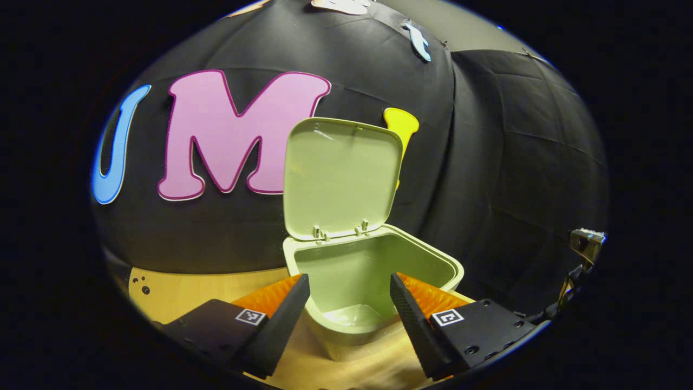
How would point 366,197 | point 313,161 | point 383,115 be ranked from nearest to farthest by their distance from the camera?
point 313,161 < point 366,197 < point 383,115

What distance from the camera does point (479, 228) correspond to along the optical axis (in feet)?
1.880

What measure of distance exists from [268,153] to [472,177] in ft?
2.421

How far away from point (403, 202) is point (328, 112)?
0.425m

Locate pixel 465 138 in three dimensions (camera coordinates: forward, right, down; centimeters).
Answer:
(57.5, 51.7, -30.8)

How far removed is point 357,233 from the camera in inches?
11.15

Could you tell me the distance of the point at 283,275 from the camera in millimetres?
481

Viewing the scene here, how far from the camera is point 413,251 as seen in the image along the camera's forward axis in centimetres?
26.2

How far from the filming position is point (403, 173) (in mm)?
544

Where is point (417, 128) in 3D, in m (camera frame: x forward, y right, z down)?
(0.505, 0.240, -0.278)

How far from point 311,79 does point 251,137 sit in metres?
0.193

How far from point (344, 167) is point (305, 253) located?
15.2 centimetres

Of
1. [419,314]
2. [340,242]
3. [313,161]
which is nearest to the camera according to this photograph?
[419,314]

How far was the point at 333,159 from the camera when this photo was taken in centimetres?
23.5

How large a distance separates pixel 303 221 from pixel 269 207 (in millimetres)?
171

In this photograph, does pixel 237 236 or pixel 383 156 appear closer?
pixel 383 156

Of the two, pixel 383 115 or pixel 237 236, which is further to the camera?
pixel 383 115

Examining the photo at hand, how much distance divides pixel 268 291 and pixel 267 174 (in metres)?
0.284

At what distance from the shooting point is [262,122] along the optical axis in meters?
0.279

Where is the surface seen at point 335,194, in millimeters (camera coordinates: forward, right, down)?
(254, -16, -11)

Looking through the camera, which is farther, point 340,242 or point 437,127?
point 437,127

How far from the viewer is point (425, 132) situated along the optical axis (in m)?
0.538

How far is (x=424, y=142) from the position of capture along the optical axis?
55.1cm
